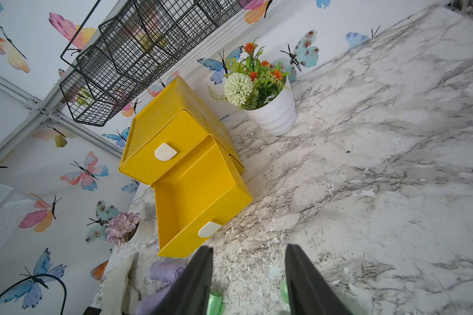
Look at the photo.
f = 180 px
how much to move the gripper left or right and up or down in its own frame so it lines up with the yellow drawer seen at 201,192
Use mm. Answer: You'd move 99 mm left and 159 mm down.
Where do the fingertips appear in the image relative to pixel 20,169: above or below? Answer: The fingertips appear below pixel 20,169 in the image.
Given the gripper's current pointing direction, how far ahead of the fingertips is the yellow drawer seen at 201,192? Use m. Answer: About 0.262 m.
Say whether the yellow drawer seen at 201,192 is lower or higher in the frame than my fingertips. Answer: In the frame, the yellow drawer seen at 201,192 appears higher than the fingertips.
